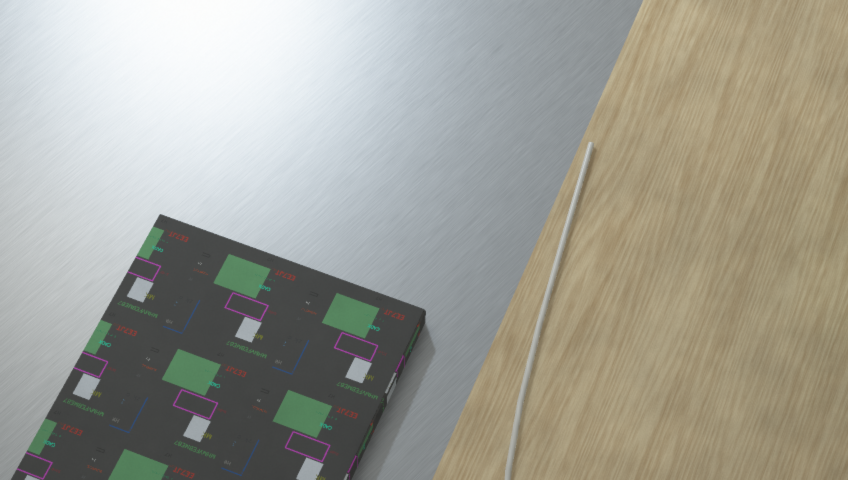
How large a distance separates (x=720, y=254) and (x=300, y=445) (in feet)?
0.893

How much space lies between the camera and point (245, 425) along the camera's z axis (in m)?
1.206

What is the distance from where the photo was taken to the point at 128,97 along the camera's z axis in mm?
1337

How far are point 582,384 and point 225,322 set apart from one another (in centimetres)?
20.2

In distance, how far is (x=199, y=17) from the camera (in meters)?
1.370

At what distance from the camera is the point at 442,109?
1.336 metres

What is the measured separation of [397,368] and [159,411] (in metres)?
0.133

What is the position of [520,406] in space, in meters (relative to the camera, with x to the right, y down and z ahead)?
(0.053, 0.092, 1.225)

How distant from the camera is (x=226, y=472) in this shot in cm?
119.1

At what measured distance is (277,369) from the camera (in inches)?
48.20

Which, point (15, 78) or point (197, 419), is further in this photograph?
point (15, 78)

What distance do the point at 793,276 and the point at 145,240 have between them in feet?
1.221

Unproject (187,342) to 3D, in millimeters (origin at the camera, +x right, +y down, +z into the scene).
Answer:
(-131, 57, 1232)

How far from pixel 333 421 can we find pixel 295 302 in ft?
0.256

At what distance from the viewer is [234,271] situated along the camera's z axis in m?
1.257

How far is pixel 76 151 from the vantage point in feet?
4.317

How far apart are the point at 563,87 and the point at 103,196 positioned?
284mm

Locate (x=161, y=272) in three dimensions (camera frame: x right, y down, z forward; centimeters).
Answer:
(-14.9, 1.8, 125.6)

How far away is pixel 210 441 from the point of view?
120.0 cm

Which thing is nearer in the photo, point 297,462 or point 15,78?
point 297,462
